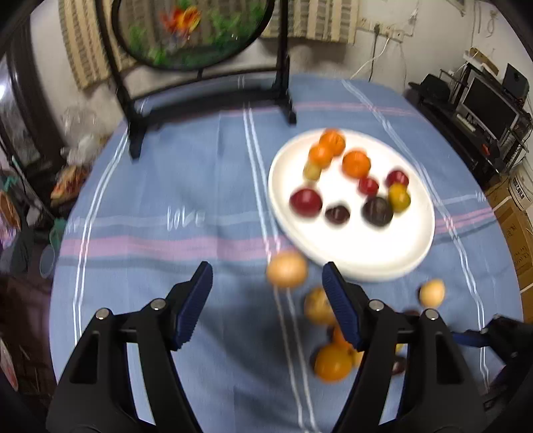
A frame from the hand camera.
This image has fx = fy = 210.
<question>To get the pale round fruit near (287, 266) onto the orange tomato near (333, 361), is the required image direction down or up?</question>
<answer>Down.</answer>
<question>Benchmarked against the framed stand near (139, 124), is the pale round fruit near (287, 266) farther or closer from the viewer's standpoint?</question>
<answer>Closer.</answer>
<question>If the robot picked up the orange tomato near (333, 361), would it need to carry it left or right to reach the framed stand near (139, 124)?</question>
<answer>Left.</answer>
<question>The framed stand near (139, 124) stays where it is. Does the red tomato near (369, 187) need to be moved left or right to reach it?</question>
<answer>Left.</answer>
